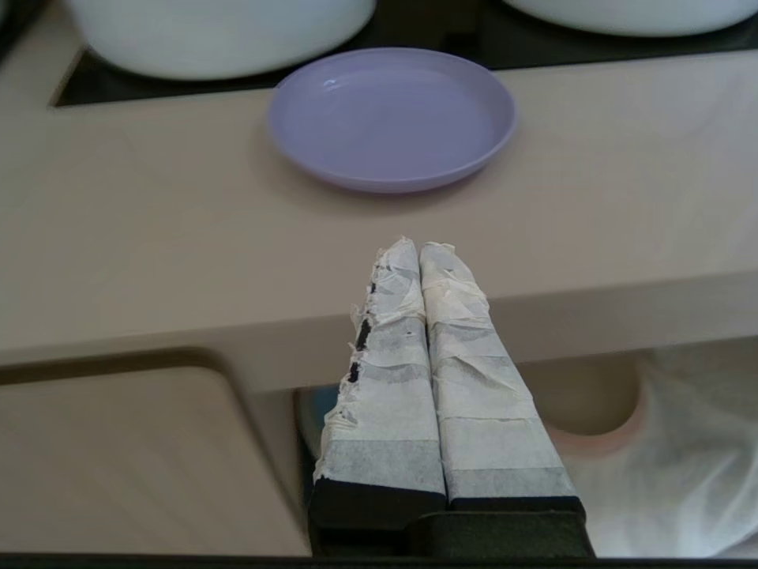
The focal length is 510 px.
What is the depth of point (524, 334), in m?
0.350
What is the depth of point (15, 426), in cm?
36.3
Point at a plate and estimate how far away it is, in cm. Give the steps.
Position in the image: (393, 117)
Edges: (267, 121), (517, 121)
Apparent size = 517 − 267 = 250 px
True size ≈ 19.8 cm
Depth = focal length × true size / apparent size = 510 × 19.8 / 250 = 40.4 cm
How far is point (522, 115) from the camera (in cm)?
44.7
